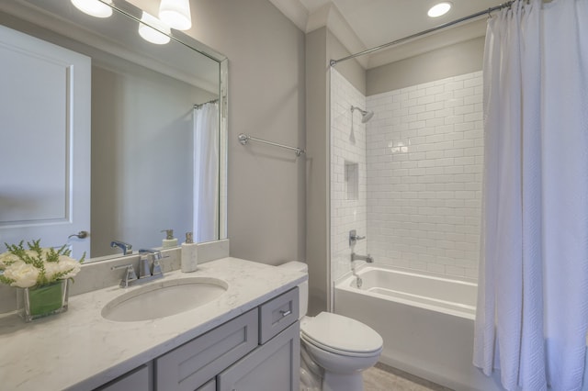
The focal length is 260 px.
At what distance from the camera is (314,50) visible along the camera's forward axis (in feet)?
6.99

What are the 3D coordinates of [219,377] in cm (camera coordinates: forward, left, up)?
(76, 22, -53)

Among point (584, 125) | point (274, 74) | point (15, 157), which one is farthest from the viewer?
point (274, 74)

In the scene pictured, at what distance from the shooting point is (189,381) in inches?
27.0

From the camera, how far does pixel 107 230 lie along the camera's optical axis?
105 centimetres

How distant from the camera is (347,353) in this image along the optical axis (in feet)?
4.31

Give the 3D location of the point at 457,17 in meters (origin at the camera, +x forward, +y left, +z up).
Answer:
(2.12, -1.34, 1.46)

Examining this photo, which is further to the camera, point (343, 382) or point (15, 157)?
point (343, 382)

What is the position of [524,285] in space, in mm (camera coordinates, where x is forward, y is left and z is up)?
(1366, -1215, -478)

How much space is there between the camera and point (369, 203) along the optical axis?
279cm

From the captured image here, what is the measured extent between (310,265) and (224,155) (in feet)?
3.83

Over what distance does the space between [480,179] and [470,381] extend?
153 cm

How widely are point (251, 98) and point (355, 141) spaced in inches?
50.4

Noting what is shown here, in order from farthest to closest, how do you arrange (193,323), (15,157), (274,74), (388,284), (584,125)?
(388,284) > (274,74) > (584,125) > (15,157) > (193,323)

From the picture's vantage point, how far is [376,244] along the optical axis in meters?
2.75

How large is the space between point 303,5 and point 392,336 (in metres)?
2.56

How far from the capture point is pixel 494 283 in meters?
1.47

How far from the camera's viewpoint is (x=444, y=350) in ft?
5.52

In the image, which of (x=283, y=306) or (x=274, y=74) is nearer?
(x=283, y=306)

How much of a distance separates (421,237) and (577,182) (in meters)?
1.35

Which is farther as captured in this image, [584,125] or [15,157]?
[584,125]

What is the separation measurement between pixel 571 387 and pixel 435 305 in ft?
3.46

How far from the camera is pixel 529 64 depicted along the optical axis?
1421 mm
